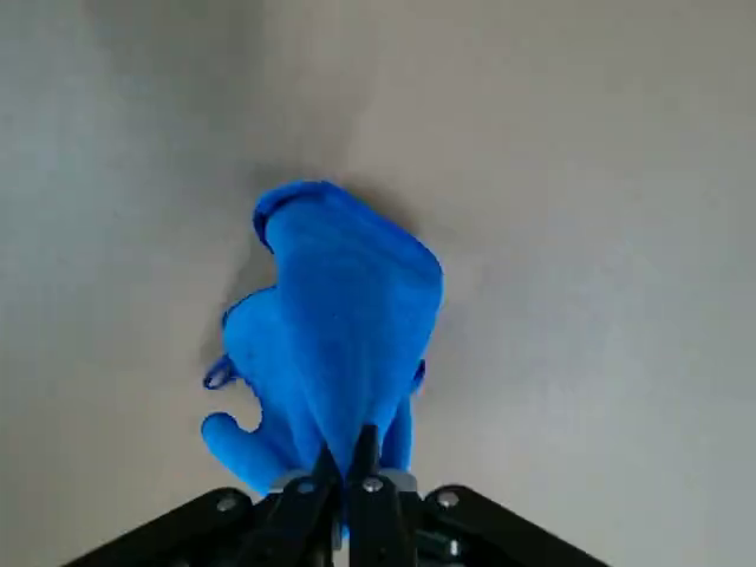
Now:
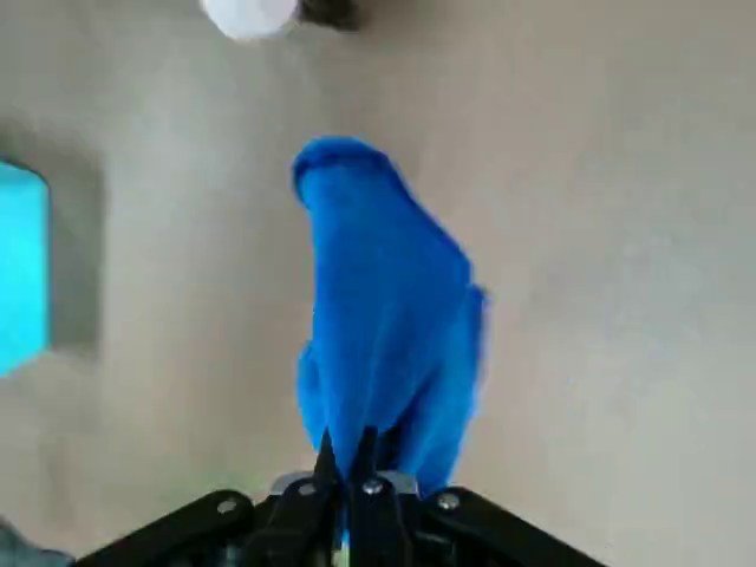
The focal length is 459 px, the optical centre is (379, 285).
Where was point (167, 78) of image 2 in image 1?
out of view
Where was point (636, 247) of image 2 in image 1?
[561, 248]
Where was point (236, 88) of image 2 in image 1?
out of view
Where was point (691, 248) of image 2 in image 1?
[637, 250]
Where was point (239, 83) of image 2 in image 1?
out of view
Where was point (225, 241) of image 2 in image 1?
out of view
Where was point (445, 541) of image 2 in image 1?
on the gripper
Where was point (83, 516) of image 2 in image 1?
out of view
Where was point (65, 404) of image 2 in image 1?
out of view
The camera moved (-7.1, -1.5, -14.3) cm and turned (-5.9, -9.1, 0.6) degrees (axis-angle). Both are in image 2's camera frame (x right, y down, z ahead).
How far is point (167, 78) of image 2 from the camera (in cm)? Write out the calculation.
Same point in image 1: out of view, so can't triangulate
Estimated depth: about 41.1 cm
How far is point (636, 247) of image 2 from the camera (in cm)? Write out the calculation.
Same point in image 1: (561, 248)
Lens distortion: small
Without the rotation = (561, 248) rotated by (5.9, 9.1, -0.6) degrees = (655, 192)
Shift in y = 192 - 247 = -55 px
Pixels from centre = 192 - 285 = -93 px
Depth = (focal length * move down - pixels from centre * move ahead) / shift = (459 * (-1.5) - (-93) * (-14.3)) / (-55) = (-688.5 - 1329.9) / (-55) = -2018.4 / (-55) = 36.7 cm
